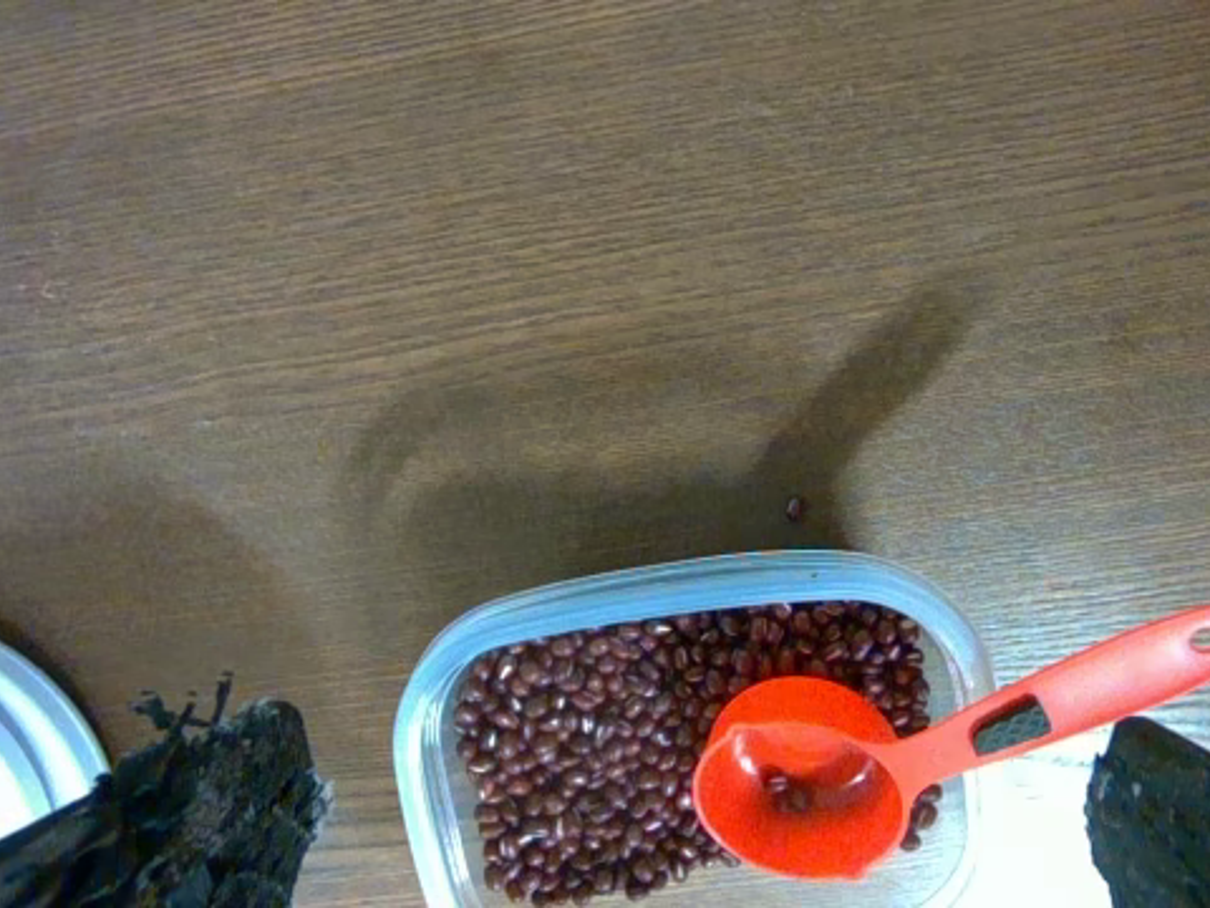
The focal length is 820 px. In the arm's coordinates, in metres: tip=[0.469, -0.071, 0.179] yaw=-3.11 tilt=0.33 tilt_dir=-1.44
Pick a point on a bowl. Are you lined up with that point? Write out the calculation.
Bowl: pixel (734, 581)
Going straight down, the gripper lands at: (733, 499)
Gap right in the picture ≈ 0.001 m
Gap up in the picture ≈ -0.011 m
Picture right, in the arm's axes = (cos(yaw), sin(yaw)) = (cos(-3.11), sin(-3.11)) = (-1.000, -0.032)
Picture up, in the arm's axes = (-sin(yaw), cos(yaw)) = (0.032, -1.000)
Move = gap right · picture right + gap up · picture up = 0.001 · (-1.000, -0.032) + (-0.011) · (0.032, -1.000) = (-0.001, 0.011) m
Target = tip + move = (0.469, -0.071) + (-0.001, 0.011) = (0.468, -0.060) m
Length of the move = √((-0.001)² + 0.011²) = 0.011 m
Lined up (within 0.02 m)? 0.011 < 0.02, so yes
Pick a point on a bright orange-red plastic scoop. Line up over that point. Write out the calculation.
Bright orange-red plastic scoop: pixel (797, 730)
Going straight down, the gripper lands at: (733, 499)
Gap right in the picture ≈ 0.020 m
Gap up in the picture ≈ -0.061 m
Picture right, in the arm's axes = (cos(yaw), sin(yaw)) = (cos(-3.11), sin(-3.11)) = (-1.000, -0.032)
Picture up, in the arm's axes = (-sin(yaw), cos(yaw)) = (0.032, -1.000)
Move = gap right · picture right + gap up · picture up = 0.020 · (-1.000, -0.032) + (-0.061) · (0.032, -1.000) = (-0.022, 0.060) m
Target = tip + move = (0.469, -0.071) + (-0.022, 0.060) = (0.447, -0.011) m
Length of the move = √((-0.022)² + 0.060²) = 0.064 m
Lined up to begin with (within 0.02 m)? 0.064 ≥ 0.02, so no
